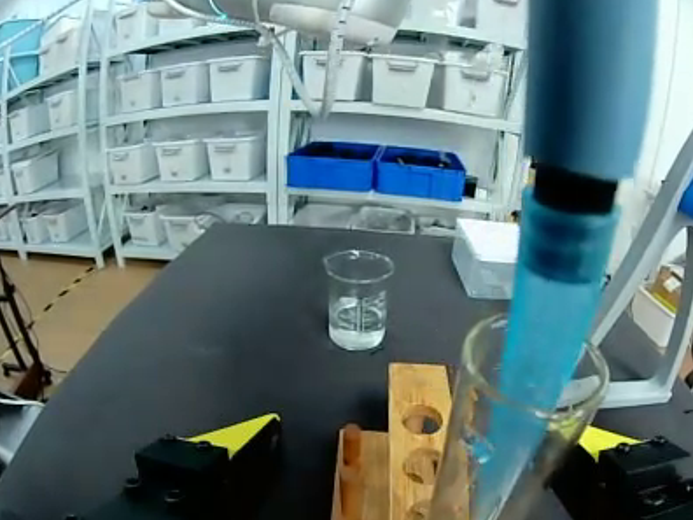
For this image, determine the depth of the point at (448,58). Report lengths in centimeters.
141.2 centimeters.
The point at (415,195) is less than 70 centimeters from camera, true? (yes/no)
No.
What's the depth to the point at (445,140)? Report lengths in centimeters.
211.2 centimeters.
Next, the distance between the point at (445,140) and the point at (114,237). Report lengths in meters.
2.203 meters.
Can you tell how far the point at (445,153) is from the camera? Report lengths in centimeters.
208.2 centimeters.
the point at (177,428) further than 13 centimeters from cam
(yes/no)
Yes.
